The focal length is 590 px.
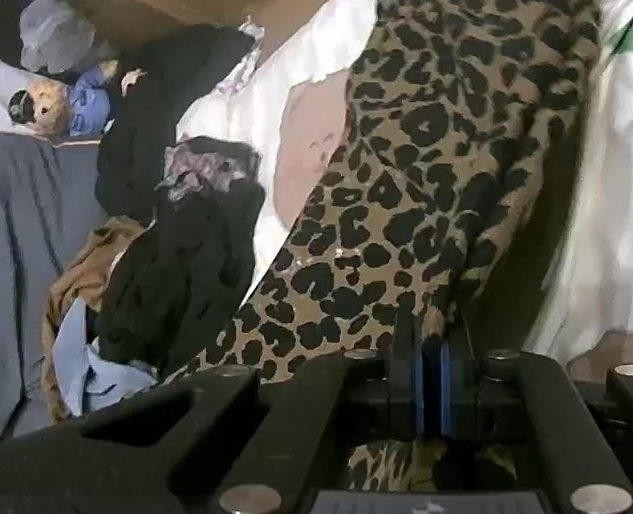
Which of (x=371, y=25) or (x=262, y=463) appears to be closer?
(x=262, y=463)

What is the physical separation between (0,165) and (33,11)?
0.958ft

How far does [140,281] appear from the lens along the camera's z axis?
0.79 m

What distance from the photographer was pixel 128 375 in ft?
2.72

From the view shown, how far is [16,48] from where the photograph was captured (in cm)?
109.7

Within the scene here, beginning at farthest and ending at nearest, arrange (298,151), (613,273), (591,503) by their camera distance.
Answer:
(298,151), (613,273), (591,503)

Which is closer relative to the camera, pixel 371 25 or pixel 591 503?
pixel 591 503

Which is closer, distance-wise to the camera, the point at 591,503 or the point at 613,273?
the point at 591,503

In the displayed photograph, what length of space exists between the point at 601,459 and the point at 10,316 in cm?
109.4

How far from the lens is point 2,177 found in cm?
101.7

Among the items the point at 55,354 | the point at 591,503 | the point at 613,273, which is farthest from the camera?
the point at 55,354

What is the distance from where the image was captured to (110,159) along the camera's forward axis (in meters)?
0.98

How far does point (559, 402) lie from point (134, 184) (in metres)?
0.91

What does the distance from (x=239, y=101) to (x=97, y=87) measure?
495mm

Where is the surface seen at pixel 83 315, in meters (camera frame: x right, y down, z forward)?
(-0.361, 0.096, 0.866)

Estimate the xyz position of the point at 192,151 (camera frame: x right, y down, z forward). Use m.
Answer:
(-0.182, -0.147, 0.845)

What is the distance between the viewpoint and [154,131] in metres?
0.91

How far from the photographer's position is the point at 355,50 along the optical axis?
57.4cm

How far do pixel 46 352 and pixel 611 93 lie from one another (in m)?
0.90

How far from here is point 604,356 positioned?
0.26m

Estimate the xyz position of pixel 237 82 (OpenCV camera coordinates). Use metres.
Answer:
(-0.130, -0.271, 0.911)

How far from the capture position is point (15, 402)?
3.163 ft

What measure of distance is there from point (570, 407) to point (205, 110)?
2.874ft
